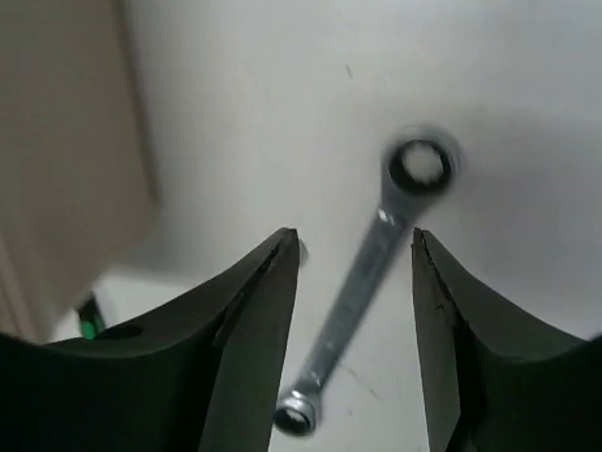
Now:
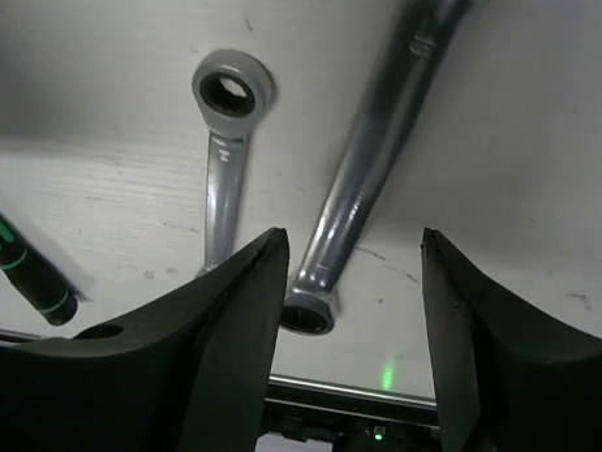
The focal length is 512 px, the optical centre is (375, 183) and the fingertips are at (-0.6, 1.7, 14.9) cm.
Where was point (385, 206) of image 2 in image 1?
[361, 330]
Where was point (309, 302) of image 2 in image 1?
[301, 403]
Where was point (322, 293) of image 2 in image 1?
[312, 396]
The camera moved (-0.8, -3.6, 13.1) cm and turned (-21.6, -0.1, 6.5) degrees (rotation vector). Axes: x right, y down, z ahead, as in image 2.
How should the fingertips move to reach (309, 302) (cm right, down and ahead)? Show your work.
In image 1: (301, 403)
Lens distortion: small
Corrected for the turn = (301, 403) rotated by (21.6, 0.1, -6.5) degrees = (321, 204)
Disparity in y = 204 - 302 = -98 px
Pixels from centre = 204 - 183 = 21 px
Depth = (focal length * move down - pixels from centre * move ahead) / disparity = (512 * (-3.6) - 21 * 13.1) / (-98) = (-1843.2 - 275.1) / (-98) = -2118.3 / (-98) = 21.6 cm
Right of the camera = (x - centre x) * depth / focal length = (309 - 375) * 21.6 / 512 = -2.8 cm
Down from the camera = (y - centre y) * depth / focal length = (302 - 183) * 21.6 / 512 = 5.0 cm
From the fingertips = (right, down, depth) - fingertips = (-2.8, 5.0, 21.6) - (-0.6, 1.7, 14.9) = (-2.2, 3.3, 6.7) cm
Between the fingers? no
